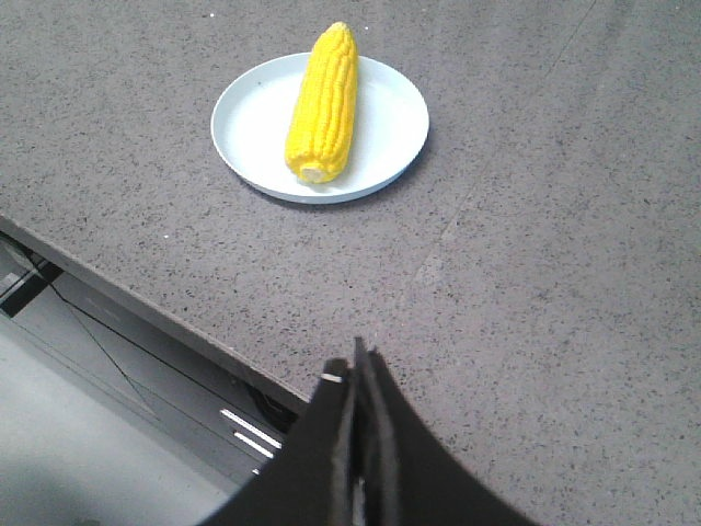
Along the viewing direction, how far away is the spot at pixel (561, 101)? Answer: 50.3 cm.
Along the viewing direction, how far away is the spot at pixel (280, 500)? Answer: 6.6 cm.
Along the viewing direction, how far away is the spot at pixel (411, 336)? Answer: 35.6 cm.
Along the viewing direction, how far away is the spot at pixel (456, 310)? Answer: 36.8 cm.
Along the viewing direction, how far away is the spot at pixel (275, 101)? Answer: 49.4 cm.
